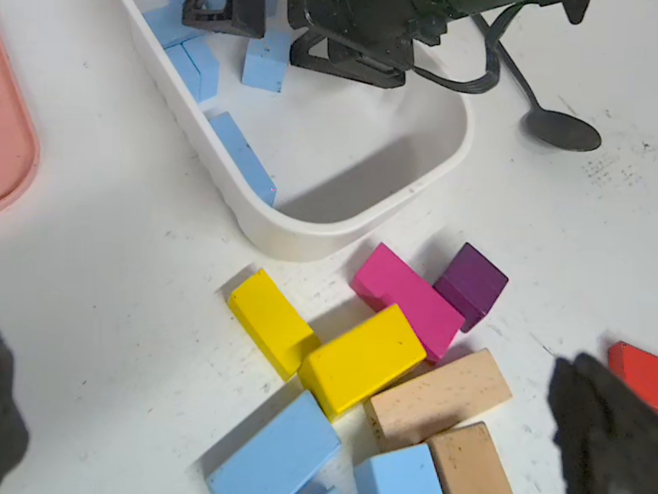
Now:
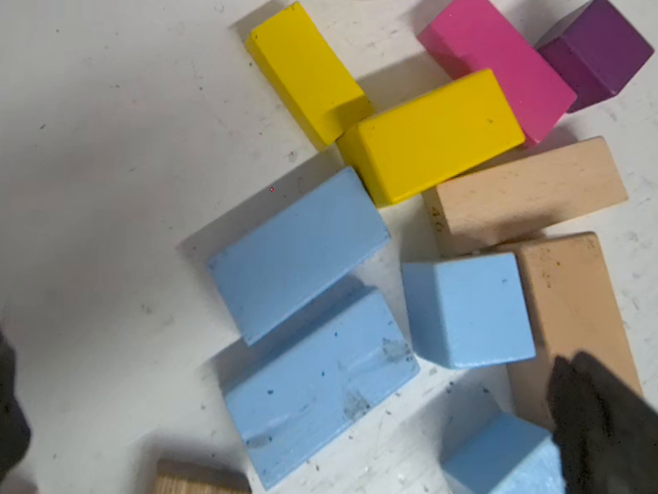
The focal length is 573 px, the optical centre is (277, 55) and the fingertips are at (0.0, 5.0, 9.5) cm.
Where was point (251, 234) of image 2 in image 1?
[238, 452]
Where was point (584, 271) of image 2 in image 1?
[480, 453]
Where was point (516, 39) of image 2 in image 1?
[417, 280]
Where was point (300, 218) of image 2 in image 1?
[272, 434]
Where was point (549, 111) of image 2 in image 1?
[445, 332]
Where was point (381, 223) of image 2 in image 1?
[333, 434]
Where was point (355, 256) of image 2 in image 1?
[316, 462]
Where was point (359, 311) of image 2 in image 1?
out of view
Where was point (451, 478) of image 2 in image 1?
out of view
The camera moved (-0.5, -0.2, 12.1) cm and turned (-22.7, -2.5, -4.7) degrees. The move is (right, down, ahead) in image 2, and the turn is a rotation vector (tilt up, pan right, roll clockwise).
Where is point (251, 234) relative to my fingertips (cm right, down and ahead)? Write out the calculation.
In image 1: (238, 452)
Lens distortion: small, but non-square pixels can throw off triangulation
Depth ≈ 19.4 cm
Right of the camera ≈ -0.9 cm
Down from the camera ≈ 5.7 cm
From the fingertips = (right, down, depth) - fingertips = (-0.9, 5.7, 19.4) - (0.0, 5.0, 9.5) = (-0.9, 0.7, 9.9) cm
Is that point where the fingertips would close? no
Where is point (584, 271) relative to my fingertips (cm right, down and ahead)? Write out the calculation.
In image 1: (480, 453)
Lens distortion: small
Corrected for the turn = (480, 453) rotated by (22.7, 2.5, 4.7) degrees = (452, 194)
Parallax in x = 452 - 584 = -132 px
Pixels from centre = 452 - 277 = 175 px
Depth = (focal length × move right - pixels from centre × move ahead) / parallax = (573 × (-0.5) - 175 × 12.1) / (-132) = (-286.5 - 2117.5) / (-132) = -2404 / (-132) = 18.2 cm
Right of the camera ≈ 9.7 cm
Down from the camera ≈ 6.5 cm
From the fingertips = (right, down, depth) - fingertips = (9.7, 6.5, 18.2) - (0.0, 5.0, 9.5) = (9.7, 1.5, 8.7) cm
Is that point where the fingertips would close? no
